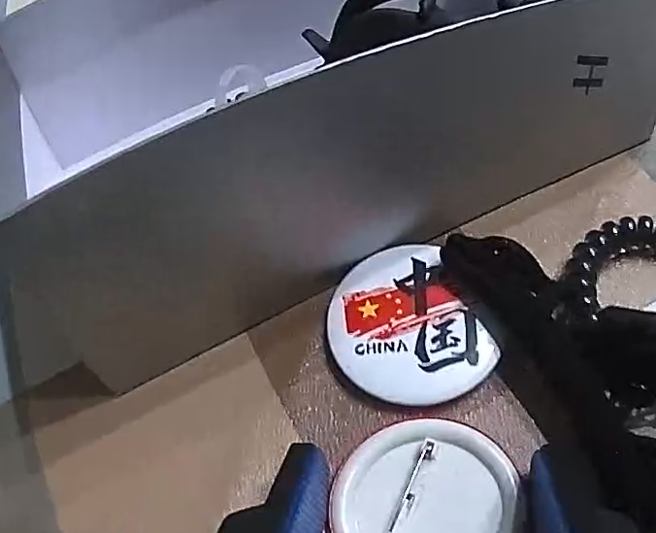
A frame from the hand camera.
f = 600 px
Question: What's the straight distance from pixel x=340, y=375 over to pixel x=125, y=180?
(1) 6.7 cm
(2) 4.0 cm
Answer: 1

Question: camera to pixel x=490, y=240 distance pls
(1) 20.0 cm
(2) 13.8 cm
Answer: 2

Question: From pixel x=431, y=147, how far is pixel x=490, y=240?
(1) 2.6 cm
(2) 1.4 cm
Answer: 1

